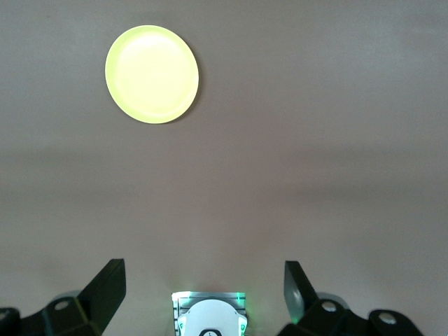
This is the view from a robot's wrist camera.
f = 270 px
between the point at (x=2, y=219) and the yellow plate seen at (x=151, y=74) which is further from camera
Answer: point at (x=2, y=219)
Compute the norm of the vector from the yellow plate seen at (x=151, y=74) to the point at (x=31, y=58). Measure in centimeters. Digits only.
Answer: 24.4
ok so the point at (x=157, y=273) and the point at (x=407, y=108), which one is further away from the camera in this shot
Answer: point at (x=157, y=273)
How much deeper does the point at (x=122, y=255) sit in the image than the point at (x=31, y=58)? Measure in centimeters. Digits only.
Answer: 14.0
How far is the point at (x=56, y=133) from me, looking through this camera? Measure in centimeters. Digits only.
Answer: 58.9
